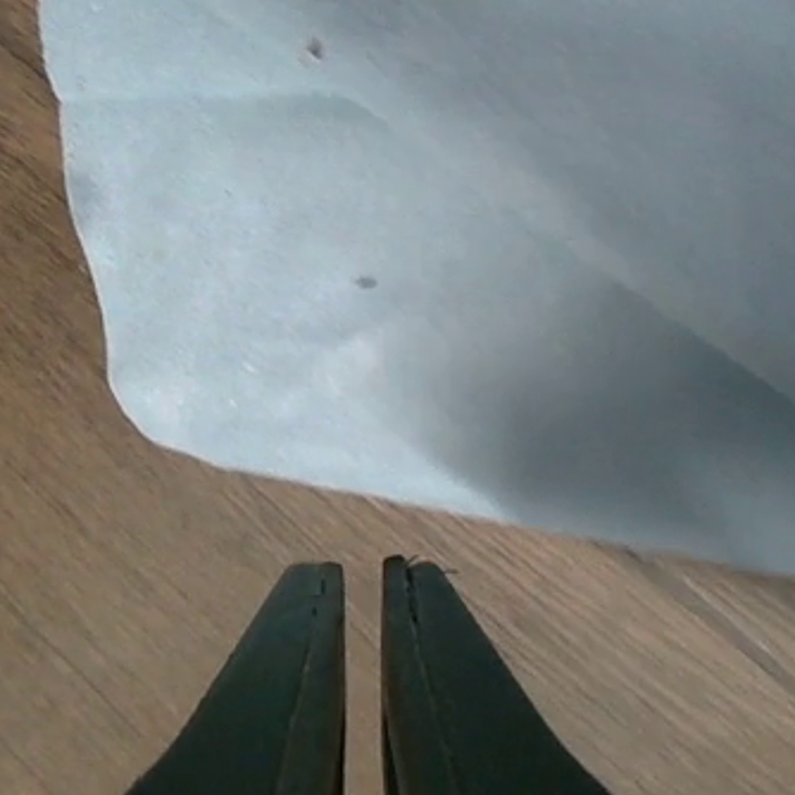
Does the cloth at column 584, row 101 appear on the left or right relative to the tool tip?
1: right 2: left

1: right

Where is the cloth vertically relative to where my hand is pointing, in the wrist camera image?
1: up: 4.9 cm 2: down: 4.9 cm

1: up: 4.9 cm

